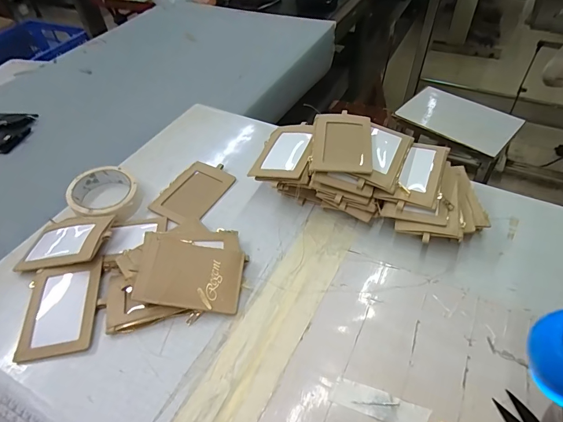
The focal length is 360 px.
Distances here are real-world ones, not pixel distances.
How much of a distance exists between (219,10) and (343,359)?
3.515 ft

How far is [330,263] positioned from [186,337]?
181 millimetres

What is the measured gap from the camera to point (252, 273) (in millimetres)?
427

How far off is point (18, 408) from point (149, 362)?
0.415 feet

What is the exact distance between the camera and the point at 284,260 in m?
0.44

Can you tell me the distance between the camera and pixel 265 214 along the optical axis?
49.2cm

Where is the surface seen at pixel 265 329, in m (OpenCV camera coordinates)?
(-0.016, 0.125, 0.380)

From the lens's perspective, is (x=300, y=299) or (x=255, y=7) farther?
(x=255, y=7)

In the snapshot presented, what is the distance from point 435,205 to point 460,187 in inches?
2.48

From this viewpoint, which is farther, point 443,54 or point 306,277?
point 443,54

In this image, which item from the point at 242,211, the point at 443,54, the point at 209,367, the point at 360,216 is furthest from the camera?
the point at 443,54

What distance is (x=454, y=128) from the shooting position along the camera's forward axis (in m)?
1.16

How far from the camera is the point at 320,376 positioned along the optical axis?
34.8 centimetres

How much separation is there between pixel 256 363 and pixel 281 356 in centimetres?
2.6

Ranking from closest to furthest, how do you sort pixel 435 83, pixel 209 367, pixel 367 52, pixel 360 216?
pixel 209 367 < pixel 360 216 < pixel 367 52 < pixel 435 83

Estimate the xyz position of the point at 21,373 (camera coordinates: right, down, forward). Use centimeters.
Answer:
(-25.8, 16.1, 36.0)

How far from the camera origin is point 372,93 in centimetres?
163.1

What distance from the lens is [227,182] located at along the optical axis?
53.3cm

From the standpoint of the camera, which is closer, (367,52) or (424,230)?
(424,230)

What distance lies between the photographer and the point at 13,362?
1.192 feet

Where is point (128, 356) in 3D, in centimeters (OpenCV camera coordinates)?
(-15.6, 14.9, 36.8)

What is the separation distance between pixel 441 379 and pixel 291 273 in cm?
18.7

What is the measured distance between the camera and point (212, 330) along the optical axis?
15.07 inches
